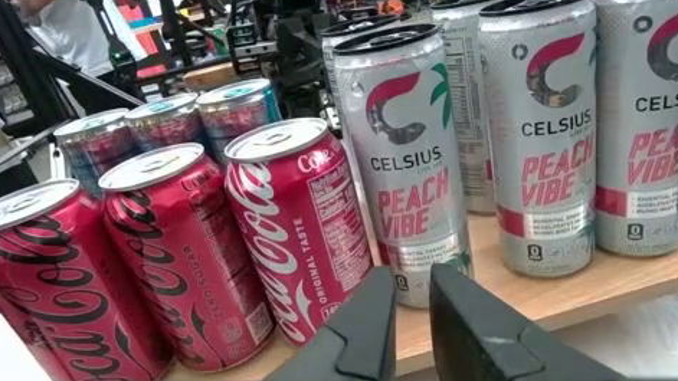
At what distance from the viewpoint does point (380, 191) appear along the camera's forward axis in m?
0.25

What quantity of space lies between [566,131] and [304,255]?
0.15 metres

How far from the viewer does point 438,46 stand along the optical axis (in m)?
0.22

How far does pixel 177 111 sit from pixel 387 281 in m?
0.27

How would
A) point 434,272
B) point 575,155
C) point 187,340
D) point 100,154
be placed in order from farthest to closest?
point 100,154 → point 187,340 → point 575,155 → point 434,272

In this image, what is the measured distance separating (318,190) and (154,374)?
155 millimetres

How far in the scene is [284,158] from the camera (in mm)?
221

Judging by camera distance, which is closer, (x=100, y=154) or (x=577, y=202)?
(x=577, y=202)

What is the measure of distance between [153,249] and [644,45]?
0.26 meters

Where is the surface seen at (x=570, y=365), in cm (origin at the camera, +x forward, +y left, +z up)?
(5.9, -3.1, -2.3)

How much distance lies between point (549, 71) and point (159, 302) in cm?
23.3

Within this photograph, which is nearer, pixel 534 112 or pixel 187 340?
pixel 534 112

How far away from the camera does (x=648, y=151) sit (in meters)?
0.24

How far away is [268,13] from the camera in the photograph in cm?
56.8

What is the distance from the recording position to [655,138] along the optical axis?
9.18 inches

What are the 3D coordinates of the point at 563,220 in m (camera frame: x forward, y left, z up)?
(0.259, -0.129, -0.017)

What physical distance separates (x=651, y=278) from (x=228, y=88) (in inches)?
11.63

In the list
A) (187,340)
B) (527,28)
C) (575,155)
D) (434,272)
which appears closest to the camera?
(434,272)

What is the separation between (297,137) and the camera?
23.2 centimetres

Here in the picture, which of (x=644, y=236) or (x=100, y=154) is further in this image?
(x=100, y=154)

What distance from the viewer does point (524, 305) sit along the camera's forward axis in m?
0.26

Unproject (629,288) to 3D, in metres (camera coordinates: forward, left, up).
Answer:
(0.251, -0.165, -0.055)

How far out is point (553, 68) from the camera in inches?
8.66
